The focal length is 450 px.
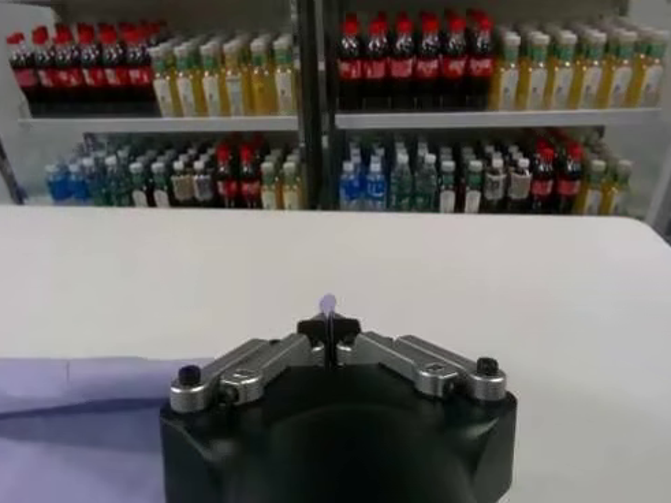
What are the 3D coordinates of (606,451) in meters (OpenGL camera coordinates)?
(0.166, -0.123, -0.273)

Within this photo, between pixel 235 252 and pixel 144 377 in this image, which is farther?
pixel 235 252

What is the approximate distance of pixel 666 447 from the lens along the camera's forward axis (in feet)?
0.899

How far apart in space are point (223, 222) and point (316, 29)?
76.1 cm

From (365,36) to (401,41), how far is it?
10.4 centimetres

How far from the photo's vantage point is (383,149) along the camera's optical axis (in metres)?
1.480

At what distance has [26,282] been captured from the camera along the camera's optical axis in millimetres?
464

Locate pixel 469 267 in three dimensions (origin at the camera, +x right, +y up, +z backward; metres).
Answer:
(0.135, -0.016, -0.457)

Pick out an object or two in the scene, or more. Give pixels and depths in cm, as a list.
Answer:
- shirt (22,409): 31.8 cm

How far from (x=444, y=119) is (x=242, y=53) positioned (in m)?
0.604

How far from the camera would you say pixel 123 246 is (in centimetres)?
52.0

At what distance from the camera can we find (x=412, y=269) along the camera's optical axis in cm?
45.5

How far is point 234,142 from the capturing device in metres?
1.517

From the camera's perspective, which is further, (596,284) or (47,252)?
(47,252)

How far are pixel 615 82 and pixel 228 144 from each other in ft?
3.775

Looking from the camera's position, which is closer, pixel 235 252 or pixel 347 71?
pixel 235 252

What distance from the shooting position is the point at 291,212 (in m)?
0.576

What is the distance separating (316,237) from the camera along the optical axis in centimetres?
52.2
